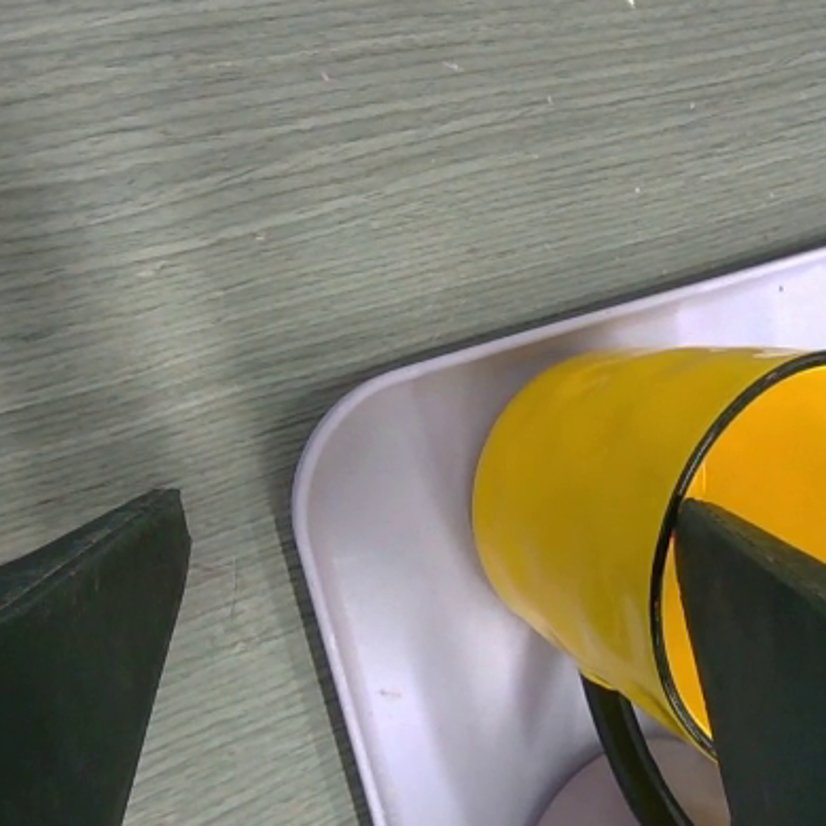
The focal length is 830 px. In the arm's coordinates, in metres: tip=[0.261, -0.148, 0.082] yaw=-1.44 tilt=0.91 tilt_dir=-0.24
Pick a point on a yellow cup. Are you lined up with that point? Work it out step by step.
Yellow cup: at (824, 445)
Where the gripper would land, going straight down: (324, 471)
Error right in the image ≈ 0.108 m
Error up in the image ≈ 0.008 m
Image right, in the arm's axes = (cos(yaw), sin(yaw)) = (cos(-1.44), sin(-1.44)) = (0.130, -0.991)
Image up, in the arm's axes = (-sin(yaw), cos(yaw)) = (0.991, 0.130)
Move = error right × image right + error up × image up = 0.108 × (0.130, -0.991) + 0.008 × (0.991, 0.130) = (0.022, -0.106) m
Goal = tip + move = (0.261, -0.148) + (0.022, -0.106) = (0.283, -0.254) m
Length of the move = √(0.022² + (-0.106)²) = 0.108 m
Lined up (within 0.02 m)? 0.108 ≥ 0.02, so no
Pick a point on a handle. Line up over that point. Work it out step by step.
Handle: at (655, 805)
Where the gripper would land, going straight down: (324, 471)
Error right in the image ≈ 0.065 m
Error up in the image ≈ -0.076 m
Image right, in the arm's axes = (cos(yaw), sin(yaw)) = (cos(-1.44), sin(-1.44)) = (0.130, -0.991)
Image up, in the arm's axes = (-sin(yaw), cos(yaw)) = (0.991, 0.130)
Move = error right × image right + error up × image up = 0.065 × (0.130, -0.991) + (-0.076) × (0.991, 0.130) = (-0.067, -0.074) m
Goal = tip + move = (0.261, -0.148) + (-0.067, -0.074) = (0.194, -0.222) m
Length of the move = √((-0.067)² + (-0.074)²) = 0.100 m
Lined up before moving (within 0.02 m)? 0.100 ≥ 0.02, so no
